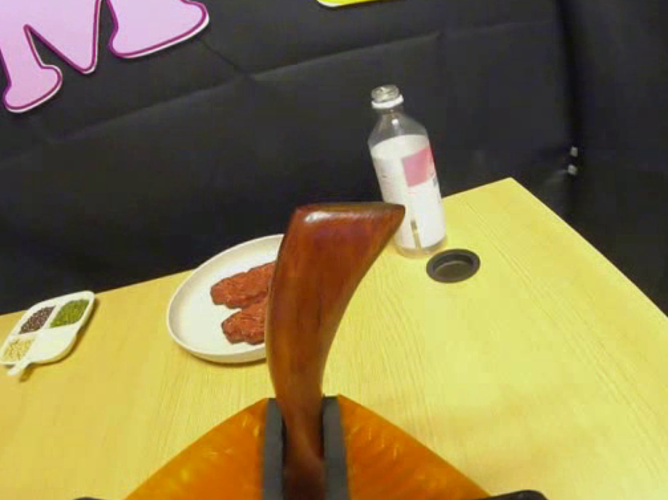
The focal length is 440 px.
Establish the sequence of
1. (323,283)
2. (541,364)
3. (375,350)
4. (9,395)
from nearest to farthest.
(323,283)
(541,364)
(375,350)
(9,395)

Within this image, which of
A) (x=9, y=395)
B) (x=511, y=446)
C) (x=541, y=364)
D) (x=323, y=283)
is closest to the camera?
(x=323, y=283)

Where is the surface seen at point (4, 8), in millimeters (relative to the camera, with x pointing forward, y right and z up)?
(385, -494, 404)

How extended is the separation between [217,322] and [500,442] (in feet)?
1.020

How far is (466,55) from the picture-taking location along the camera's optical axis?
0.575 meters

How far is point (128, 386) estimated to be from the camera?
14.93 inches

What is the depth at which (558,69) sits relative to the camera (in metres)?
0.611

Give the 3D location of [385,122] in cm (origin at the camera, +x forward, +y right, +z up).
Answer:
(37.9, 5.0, 13.5)

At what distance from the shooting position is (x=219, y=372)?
14.77 inches

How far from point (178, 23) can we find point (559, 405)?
64.5 centimetres

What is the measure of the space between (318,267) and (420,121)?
0.585 m

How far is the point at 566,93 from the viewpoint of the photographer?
0.639m

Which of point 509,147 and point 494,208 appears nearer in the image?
point 494,208

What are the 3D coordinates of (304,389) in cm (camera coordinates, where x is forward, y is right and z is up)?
(11.6, -0.8, -4.6)

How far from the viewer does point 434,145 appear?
0.649 metres

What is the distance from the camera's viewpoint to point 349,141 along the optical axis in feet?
2.037

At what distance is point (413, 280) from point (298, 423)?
1.013 ft

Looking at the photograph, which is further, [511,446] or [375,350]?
[375,350]

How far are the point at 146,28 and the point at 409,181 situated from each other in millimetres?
436

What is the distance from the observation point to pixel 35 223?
1.952 feet

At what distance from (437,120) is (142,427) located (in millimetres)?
615

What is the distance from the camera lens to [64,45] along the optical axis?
1.483 feet

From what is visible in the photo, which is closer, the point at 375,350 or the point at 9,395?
the point at 375,350
